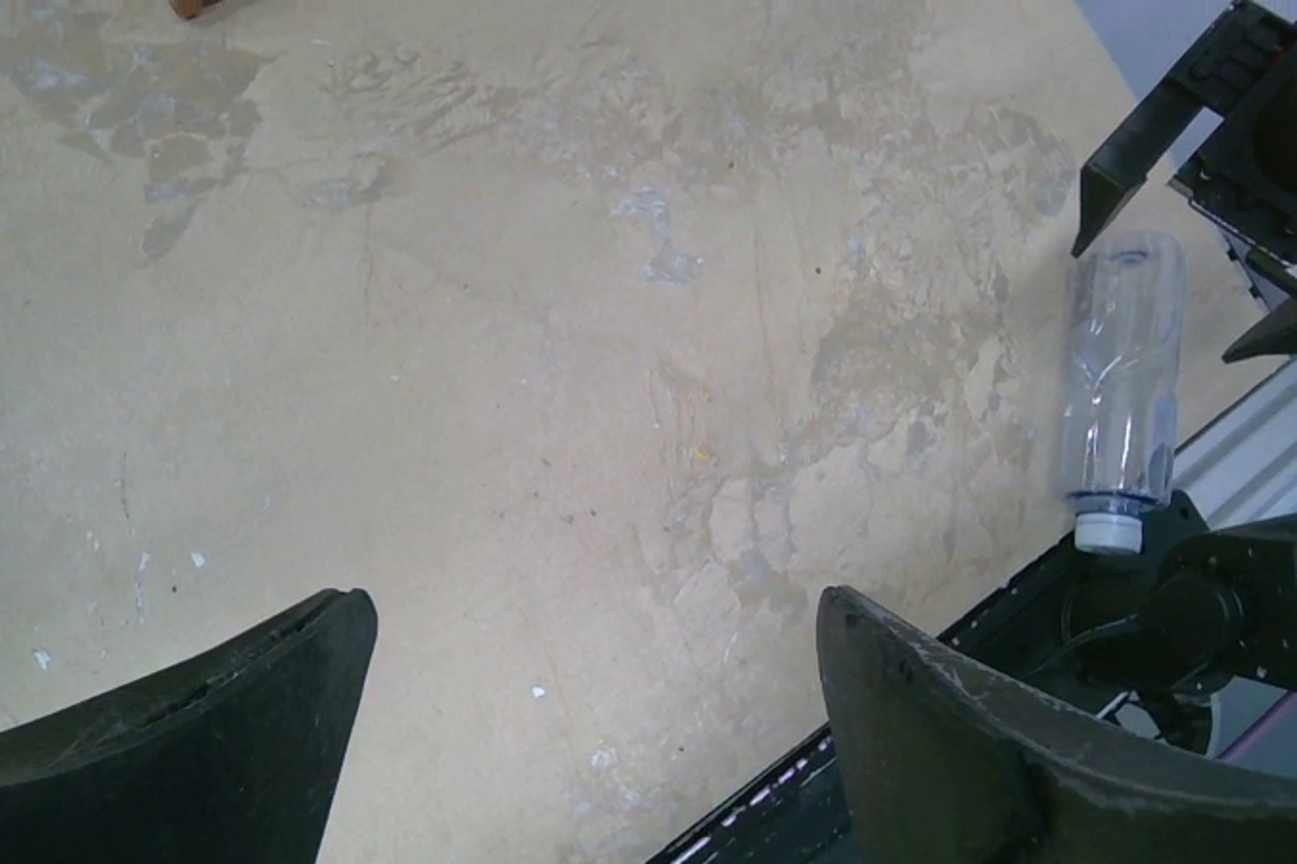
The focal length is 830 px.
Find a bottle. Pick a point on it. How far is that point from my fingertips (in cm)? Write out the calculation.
Where the fingertips would meet: pixel (591, 602), depth ≈ 14.8 cm
Bottle: pixel (1119, 420), depth ≈ 44.9 cm
Ahead = object depth − fingertip depth = 44.9 − 14.8 = 30.1 cm
Right of the fingertips ≈ 27.4 cm
Down from the fingertips ≈ -5.0 cm
Total distance = √(ahead² + right² + down²) = √(30.1² + 27.4² + (-5.0)²) = 41.0 cm
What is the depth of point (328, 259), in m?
0.398
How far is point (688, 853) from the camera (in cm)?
39.6
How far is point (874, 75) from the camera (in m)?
0.491
